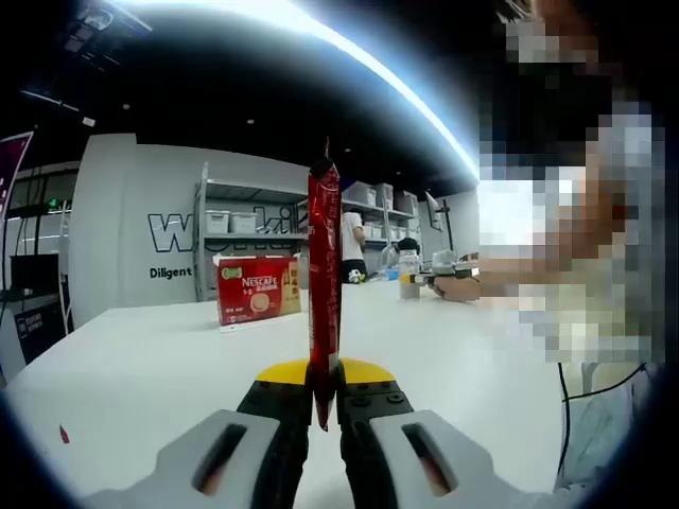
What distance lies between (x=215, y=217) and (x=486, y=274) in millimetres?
2239

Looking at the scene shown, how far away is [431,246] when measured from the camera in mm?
4900

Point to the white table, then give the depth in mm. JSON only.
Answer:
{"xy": [159, 361], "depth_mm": 255}

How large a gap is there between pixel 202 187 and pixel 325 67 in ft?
5.638

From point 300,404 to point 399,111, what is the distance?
3.222 metres

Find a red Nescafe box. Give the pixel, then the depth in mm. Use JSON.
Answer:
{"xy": [257, 290], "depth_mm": 570}

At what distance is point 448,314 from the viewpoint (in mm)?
467

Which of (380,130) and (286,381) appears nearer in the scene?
(286,381)

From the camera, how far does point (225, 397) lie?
7.60 inches

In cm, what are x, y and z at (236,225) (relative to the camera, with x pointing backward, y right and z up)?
(-220.0, -100.0, 33.3)

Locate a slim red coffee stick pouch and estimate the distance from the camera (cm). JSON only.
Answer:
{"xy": [324, 276], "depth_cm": 8.6}

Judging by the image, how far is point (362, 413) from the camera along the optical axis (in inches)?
2.40

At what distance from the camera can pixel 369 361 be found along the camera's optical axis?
0.285 metres

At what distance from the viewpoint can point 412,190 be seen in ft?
16.999

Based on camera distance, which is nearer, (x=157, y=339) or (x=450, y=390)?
(x=450, y=390)

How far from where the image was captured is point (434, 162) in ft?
12.743

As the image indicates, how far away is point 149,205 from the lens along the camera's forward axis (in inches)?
75.72

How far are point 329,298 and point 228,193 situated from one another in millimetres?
2676

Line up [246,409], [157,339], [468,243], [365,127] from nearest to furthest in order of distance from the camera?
[246,409] < [157,339] < [365,127] < [468,243]

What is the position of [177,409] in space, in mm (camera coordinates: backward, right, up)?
(-147, -158, -158)
